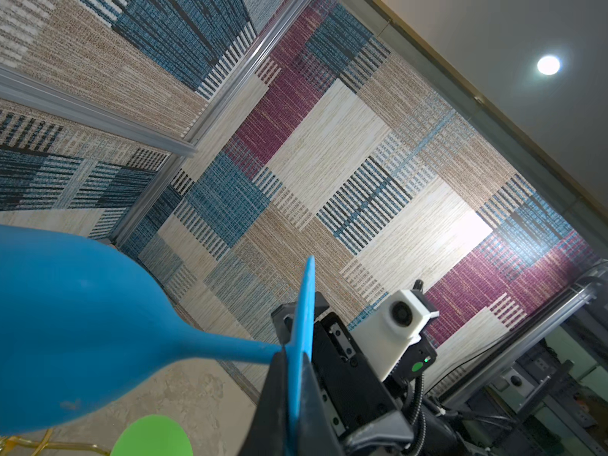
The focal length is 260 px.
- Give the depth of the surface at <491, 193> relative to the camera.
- 679 millimeters.
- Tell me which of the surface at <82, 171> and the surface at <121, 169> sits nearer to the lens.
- The surface at <82, 171>.
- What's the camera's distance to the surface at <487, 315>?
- 725 millimeters.
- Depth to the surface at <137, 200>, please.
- 782 millimeters.
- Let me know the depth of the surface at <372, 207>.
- 718 millimeters.
